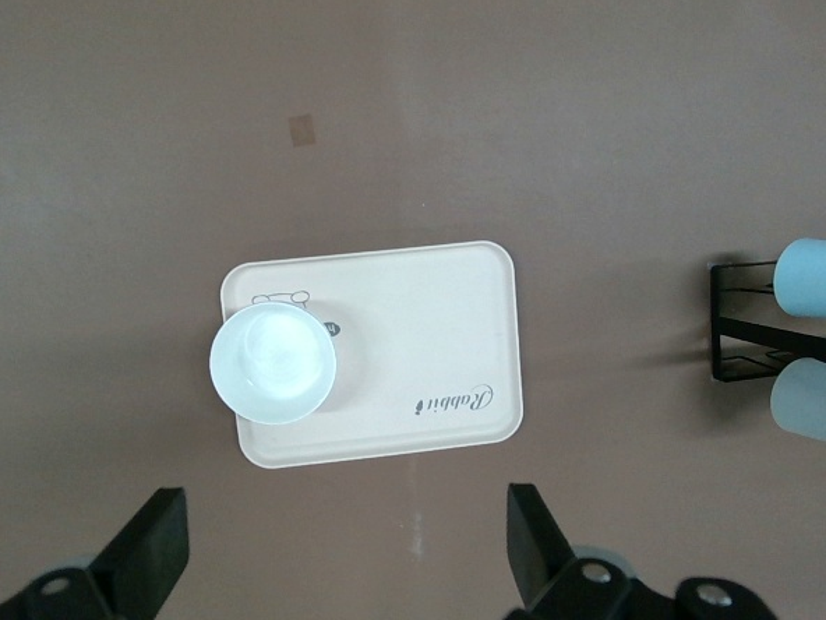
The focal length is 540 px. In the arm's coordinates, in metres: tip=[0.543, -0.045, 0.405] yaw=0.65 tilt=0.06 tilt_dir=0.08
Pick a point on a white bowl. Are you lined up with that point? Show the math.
White bowl: at (272, 358)
Spot straight below the gripper: (353, 303)
Gap right in the picture ≈ -0.084 m
Gap up in the picture ≈ -0.052 m
Picture right, in the arm's axes = (cos(yaw), sin(yaw)) = (cos(0.65), sin(0.65)) = (0.796, 0.605)
Picture up, in the arm's axes = (-sin(yaw), cos(yaw)) = (-0.605, 0.796)
Move = gap right × picture right + gap up × picture up = -0.084 × (0.796, 0.605) + (-0.052) × (-0.605, 0.796) = (-0.035, -0.092) m
Target = tip + move = (0.543, -0.045) + (-0.035, -0.092) = (0.508, -0.137) m
Length of the move = √((-0.035)² + (-0.092)²) = 0.098 m
Lined up (within 0.02 m)? 0.098 ≥ 0.02, so no
